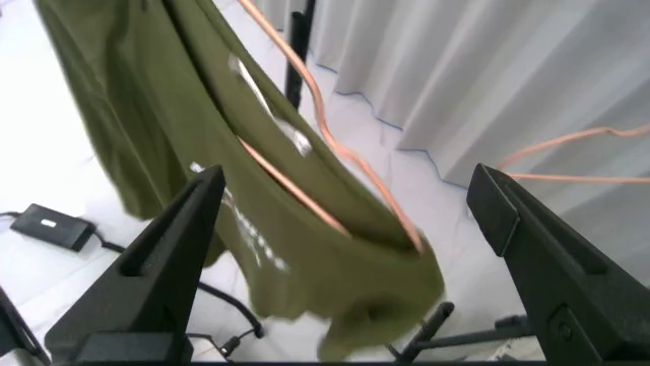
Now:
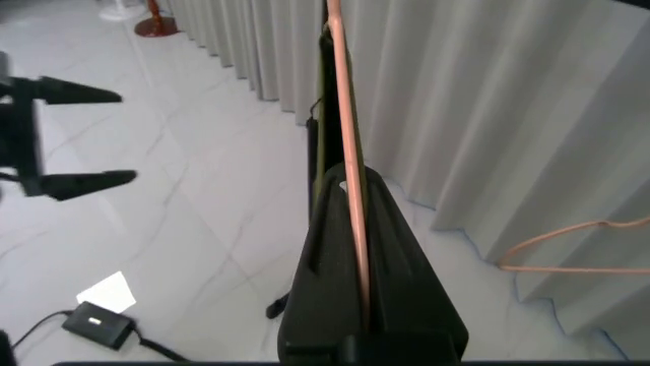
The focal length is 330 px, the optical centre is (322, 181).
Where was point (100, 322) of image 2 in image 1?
[54, 224]
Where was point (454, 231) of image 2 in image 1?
[418, 151]
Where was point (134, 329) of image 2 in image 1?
[94, 233]
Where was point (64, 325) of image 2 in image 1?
[13, 227]
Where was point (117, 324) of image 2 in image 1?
[74, 227]
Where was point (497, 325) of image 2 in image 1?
[446, 237]
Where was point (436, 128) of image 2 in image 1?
[416, 43]
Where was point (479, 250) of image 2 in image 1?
[439, 171]
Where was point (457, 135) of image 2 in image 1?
[437, 53]
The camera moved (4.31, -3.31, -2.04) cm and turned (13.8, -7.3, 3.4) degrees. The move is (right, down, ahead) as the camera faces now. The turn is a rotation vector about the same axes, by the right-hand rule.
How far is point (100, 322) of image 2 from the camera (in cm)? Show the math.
Same point in image 1: (54, 224)
Lens distortion: small
With the camera's turn undone = (54, 224) rotated by (-13.8, 7.3, -3.4) degrees = (108, 316)
Parallax in x = 108 - 100 = 8 px, too small to triangulate
Depth: about 105.6 cm
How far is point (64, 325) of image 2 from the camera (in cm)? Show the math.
Same point in image 1: (13, 227)
Lens distortion: too large to triangulate
Depth: about 104.8 cm
